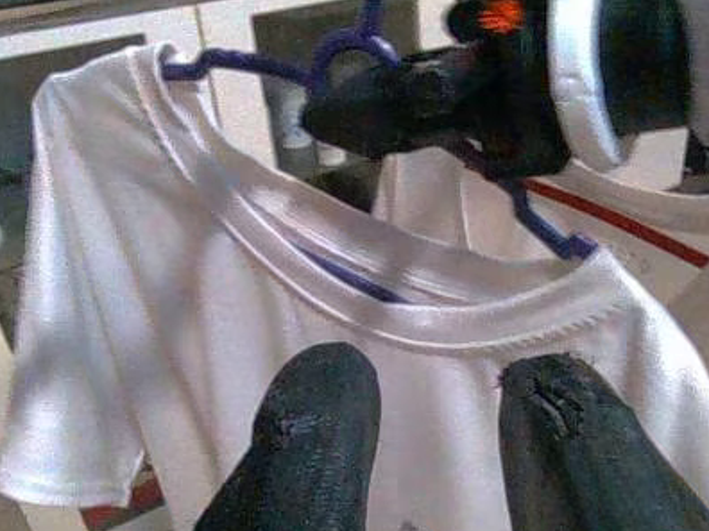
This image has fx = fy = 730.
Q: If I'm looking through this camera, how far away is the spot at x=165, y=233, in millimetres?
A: 366 mm
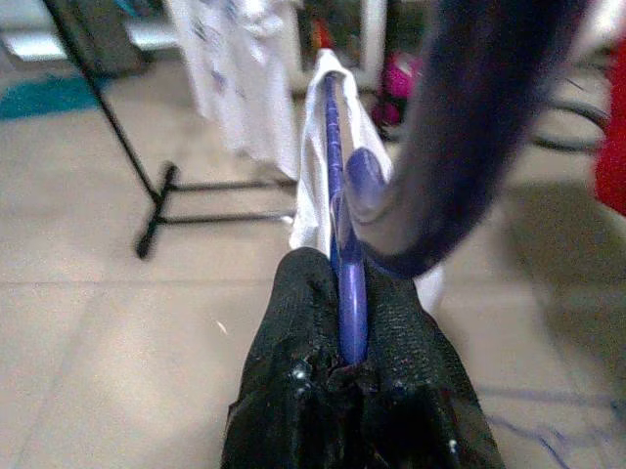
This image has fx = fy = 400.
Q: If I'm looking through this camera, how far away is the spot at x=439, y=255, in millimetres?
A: 61 mm
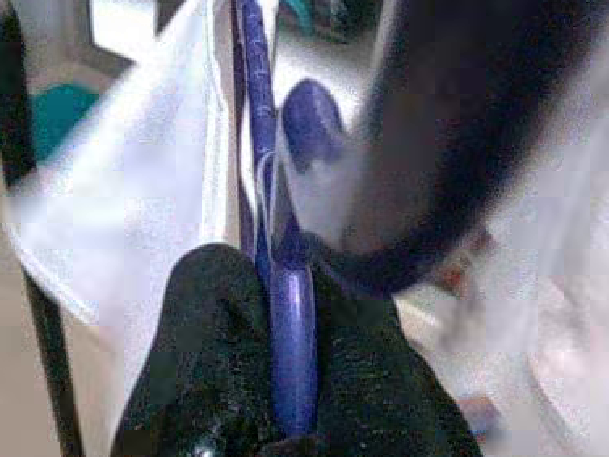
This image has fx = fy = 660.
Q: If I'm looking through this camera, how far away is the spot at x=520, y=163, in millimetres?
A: 67 mm
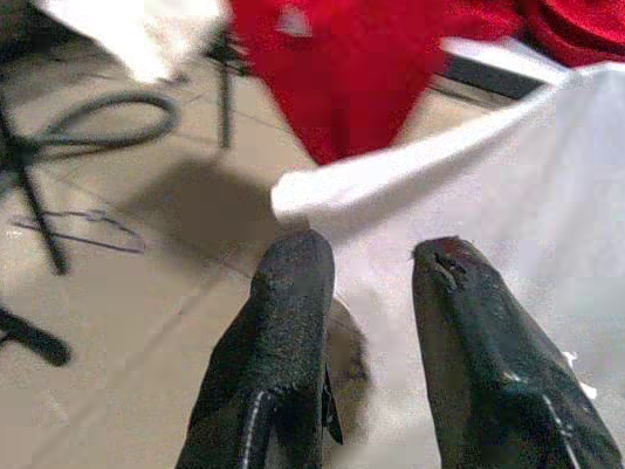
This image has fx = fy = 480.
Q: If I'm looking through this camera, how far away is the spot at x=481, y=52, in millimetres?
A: 314 mm
